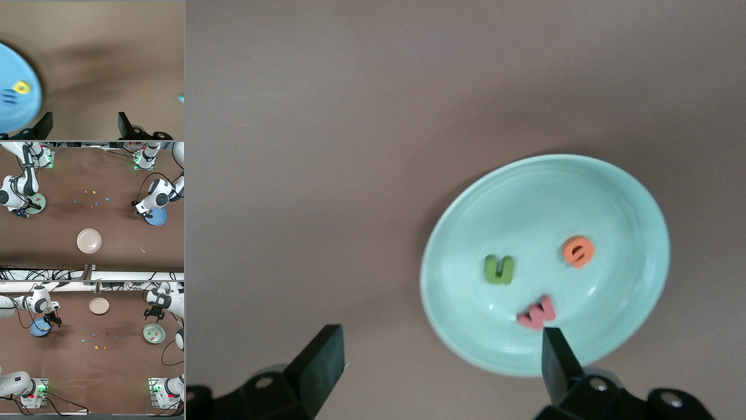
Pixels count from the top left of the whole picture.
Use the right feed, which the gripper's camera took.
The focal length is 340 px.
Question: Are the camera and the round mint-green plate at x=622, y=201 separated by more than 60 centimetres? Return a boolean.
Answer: False

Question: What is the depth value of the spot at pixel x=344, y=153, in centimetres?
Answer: Around 24.7 centimetres

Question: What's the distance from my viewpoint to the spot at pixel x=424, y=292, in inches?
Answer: Around 10.5 inches

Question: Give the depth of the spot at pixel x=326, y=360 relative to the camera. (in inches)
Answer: Around 5.2 inches

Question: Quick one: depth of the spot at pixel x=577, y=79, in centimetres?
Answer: Around 24.2 centimetres

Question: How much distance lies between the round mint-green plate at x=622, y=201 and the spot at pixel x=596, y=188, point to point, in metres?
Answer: Around 0.025 metres

